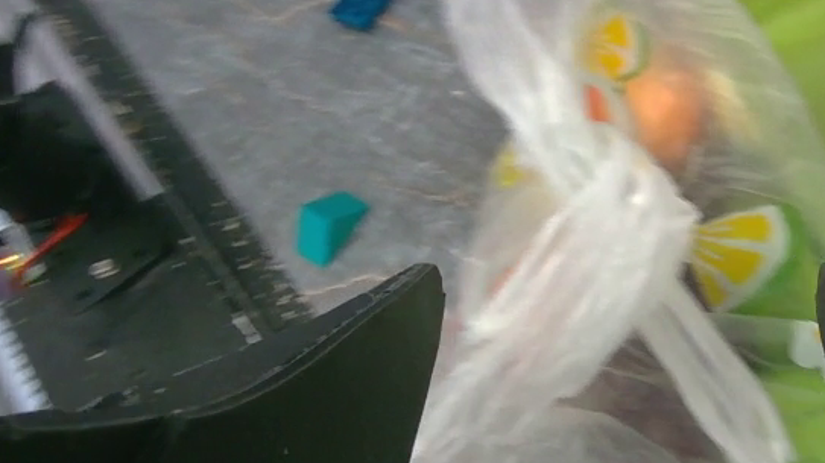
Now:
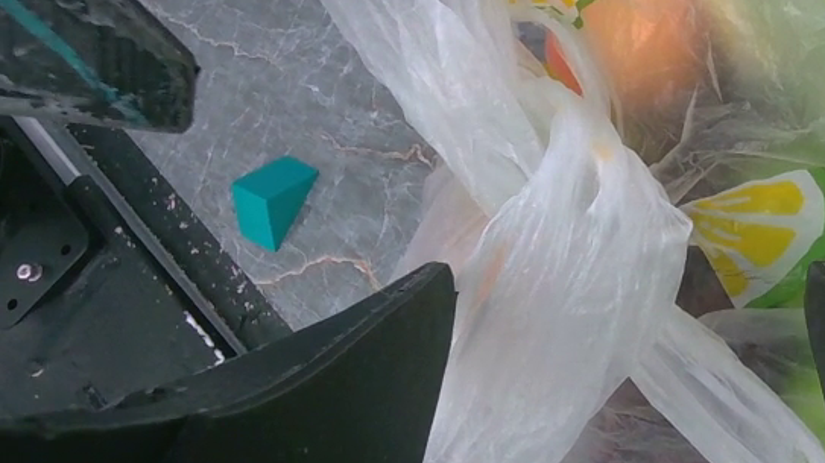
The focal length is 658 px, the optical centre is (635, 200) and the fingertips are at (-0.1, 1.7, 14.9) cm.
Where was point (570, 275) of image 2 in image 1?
[613, 244]
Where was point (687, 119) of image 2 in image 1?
[692, 164]
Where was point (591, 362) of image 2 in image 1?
[621, 305]
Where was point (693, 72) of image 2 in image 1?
[699, 133]
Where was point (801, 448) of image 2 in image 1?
[761, 409]
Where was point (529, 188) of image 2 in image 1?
[594, 181]
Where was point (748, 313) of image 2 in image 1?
[728, 316]
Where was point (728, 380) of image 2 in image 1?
[714, 346]
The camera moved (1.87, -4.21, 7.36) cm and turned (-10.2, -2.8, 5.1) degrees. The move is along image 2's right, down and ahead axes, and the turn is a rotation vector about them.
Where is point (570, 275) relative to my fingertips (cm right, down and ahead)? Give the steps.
Same point in image 1: (613, 244)
Lens distortion: small
Without the rotation = (613, 244) rotated by (10.2, 2.8, -5.1) degrees = (644, 127)
Disparity in y = 127 − 275 = -148 px
Pixels from centre = 127 − 200 = -73 px
Depth = (focal length × move down − pixels from centre × move ahead) ÷ disparity = (658 × (-4.21) − (-73) × 7.36) ÷ (-148) = (-2770.18 − (-537.28)) ÷ (-148) = -2232.9 ÷ (-148) = 15.1 cm
Right of the camera = (x − centre x) × depth ÷ focal length = (570 − 635) × 15.1 ÷ 658 = -1.5 cm
Down from the camera = (y − centre y) × depth ÷ focal length = (275 − 200) × 15.1 ÷ 658 = 1.7 cm
Offset = (right, down, depth) − fingertips = (-1.5, 1.7, 15.1) − (-0.1, 1.7, 14.9) = (-1.4, 0.0, 0.2) cm
Is that point where the fingertips would close? yes
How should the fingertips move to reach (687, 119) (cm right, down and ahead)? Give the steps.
Same point in image 1: (692, 164)
Lens distortion: small
Without the rotation = (692, 164) rotated by (10.2, 2.8, -5.1) degrees = (718, 37)
Disparity in y = 37 − 119 = -82 px
Pixels from centre = 37 − 200 = -163 px
Depth = (focal length × move down − pixels from centre × move ahead) ÷ disparity = (658 × (-4.21) − (-163) × 7.36) ÷ (-82) = (-2770.18 − (-1199.68)) ÷ (-82) = -1570.5 ÷ (-82) = 19.2 cm
Right of the camera = (x − centre x) × depth ÷ focal length = (687 − 635) × 19.2 ÷ 658 = 1.5 cm
Down from the camera = (y − centre y) × depth ÷ focal length = (119 − 200) × 19.2 ÷ 658 = -2.4 cm
Offset = (right, down, depth) − fingertips = (1.5, -2.4, 19.2) − (-0.1, 1.7, 14.9) = (1.6, -4.1, 4.3) cm
Is that point where the fingertips would close? no
